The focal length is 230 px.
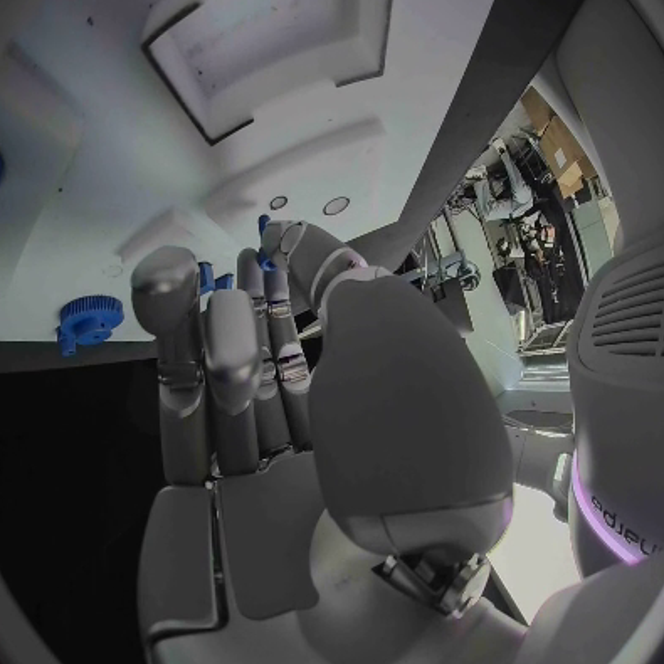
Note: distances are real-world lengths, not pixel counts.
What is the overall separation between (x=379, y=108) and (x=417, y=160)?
76mm

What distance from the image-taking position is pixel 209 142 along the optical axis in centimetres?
5.9

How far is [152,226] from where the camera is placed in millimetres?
98

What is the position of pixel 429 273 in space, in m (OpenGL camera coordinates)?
(0.653, 0.311, -1.405)

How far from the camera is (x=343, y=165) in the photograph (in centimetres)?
12.2

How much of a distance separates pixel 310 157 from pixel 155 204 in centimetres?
8.5

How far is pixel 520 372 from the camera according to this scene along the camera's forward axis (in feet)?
9.448

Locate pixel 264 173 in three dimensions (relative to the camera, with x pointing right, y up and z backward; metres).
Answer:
(-0.036, 0.067, -0.106)

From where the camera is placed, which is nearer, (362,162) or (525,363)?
(362,162)

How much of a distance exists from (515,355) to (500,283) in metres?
1.045

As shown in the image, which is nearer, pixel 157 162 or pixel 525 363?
pixel 157 162

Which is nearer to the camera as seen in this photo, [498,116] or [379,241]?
[498,116]

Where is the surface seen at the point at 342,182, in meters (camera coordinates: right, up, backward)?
(0.007, 0.081, -0.139)

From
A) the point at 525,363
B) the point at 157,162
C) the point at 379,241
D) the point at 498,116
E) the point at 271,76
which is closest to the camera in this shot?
the point at 271,76

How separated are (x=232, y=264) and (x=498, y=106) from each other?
0.250 m

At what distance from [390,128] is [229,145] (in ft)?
0.302

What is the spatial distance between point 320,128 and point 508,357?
3957 millimetres

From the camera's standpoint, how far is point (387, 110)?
97 mm

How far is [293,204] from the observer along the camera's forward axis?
14.1cm

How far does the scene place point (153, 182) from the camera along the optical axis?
0.077m

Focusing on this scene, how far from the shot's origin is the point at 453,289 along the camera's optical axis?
56.02 inches

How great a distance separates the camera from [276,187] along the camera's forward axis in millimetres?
118

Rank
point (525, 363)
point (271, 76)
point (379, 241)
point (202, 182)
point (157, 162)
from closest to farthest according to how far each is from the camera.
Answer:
point (271, 76) < point (157, 162) < point (202, 182) < point (379, 241) < point (525, 363)
